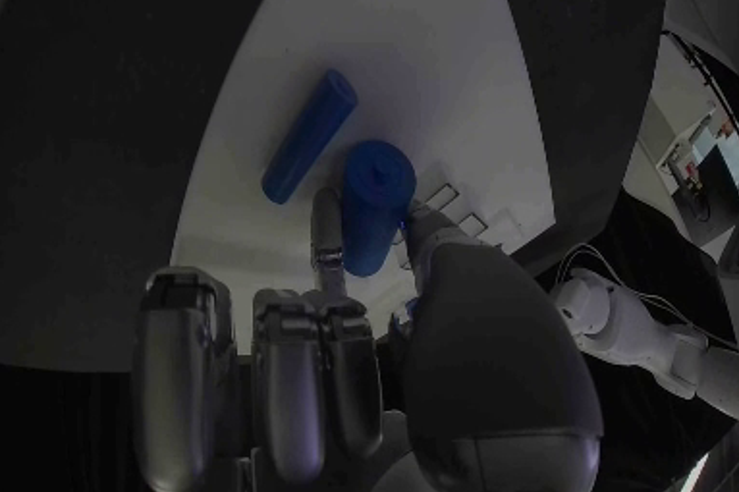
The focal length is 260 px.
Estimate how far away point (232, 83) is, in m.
0.07
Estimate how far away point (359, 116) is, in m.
0.10
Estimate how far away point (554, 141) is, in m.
0.17
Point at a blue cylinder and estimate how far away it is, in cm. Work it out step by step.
Position in the image: (309, 136)
Opposite edges: (264, 194), (346, 82)
Span in pixels = √((346 − 264)² + (194 − 82)²) = 139 px
True span ≈ 5.0 cm
Depth = focal length × true span ÷ span in pixels = 260 × 5.0 ÷ 139 = 9.4 cm
